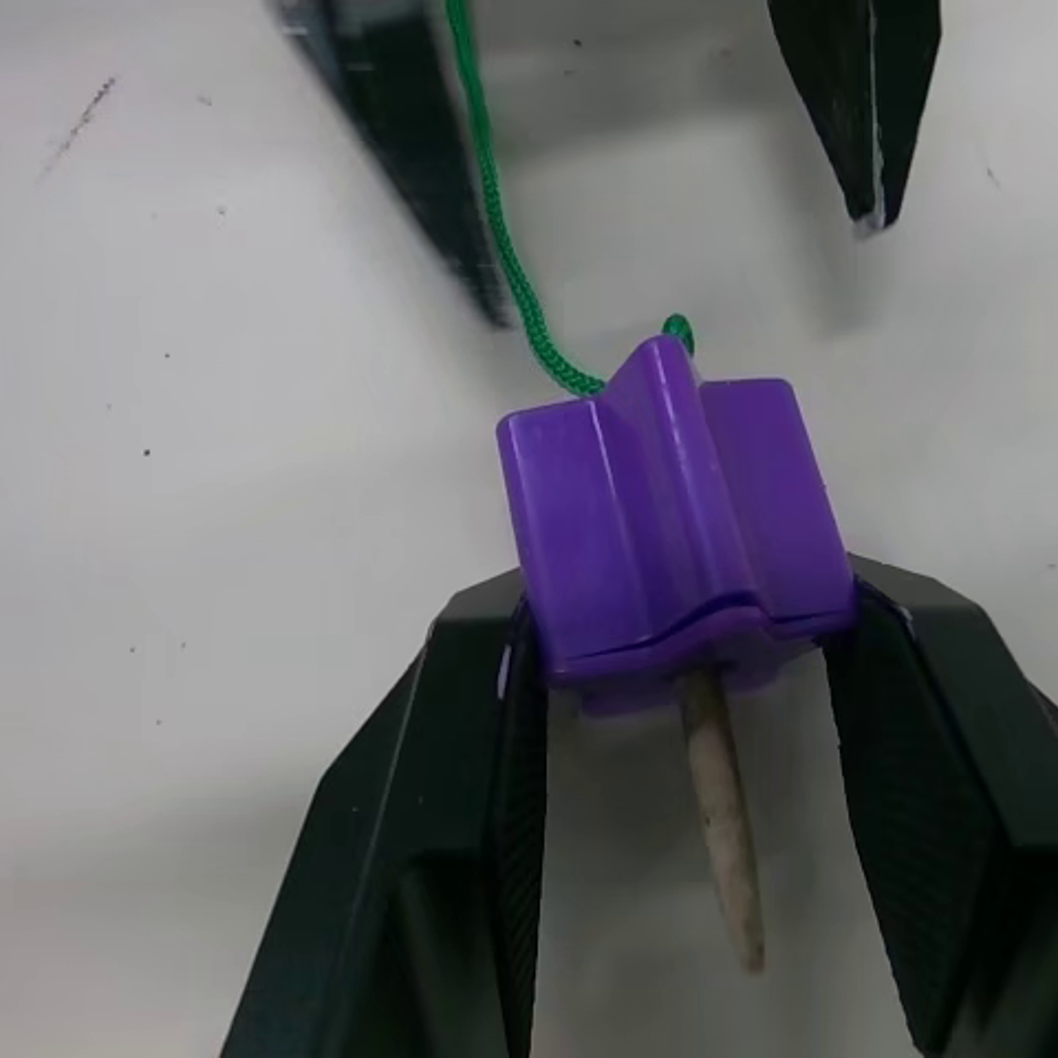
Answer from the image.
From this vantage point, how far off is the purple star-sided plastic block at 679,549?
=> The purple star-sided plastic block at 679,549 sits about 7.6 cm away.
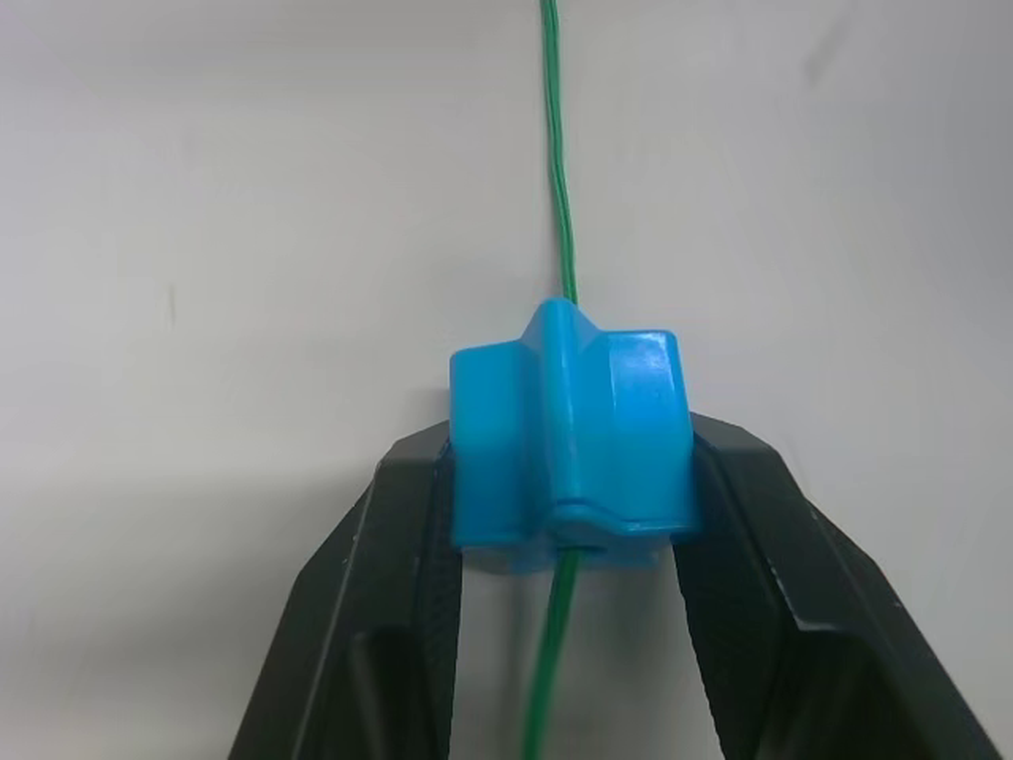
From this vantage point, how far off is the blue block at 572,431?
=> The blue block at 572,431 sits about 7.4 cm away.
